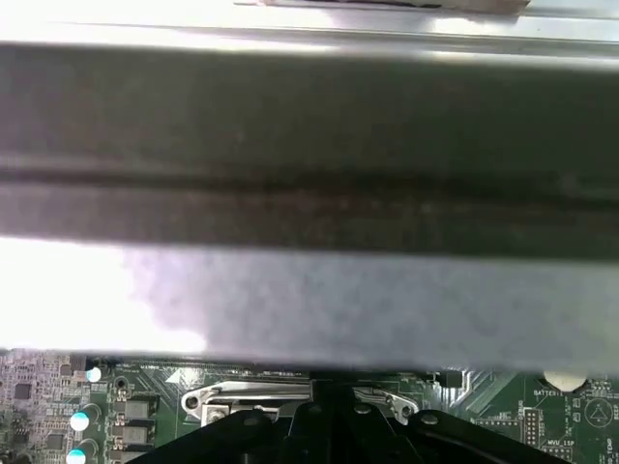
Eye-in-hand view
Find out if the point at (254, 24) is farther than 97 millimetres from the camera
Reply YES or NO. YES
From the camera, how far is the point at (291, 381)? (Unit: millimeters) 169 millimetres
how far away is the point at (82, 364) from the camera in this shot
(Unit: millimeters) 162 millimetres
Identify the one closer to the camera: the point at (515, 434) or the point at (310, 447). the point at (310, 447)
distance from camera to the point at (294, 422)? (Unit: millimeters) 104 millimetres
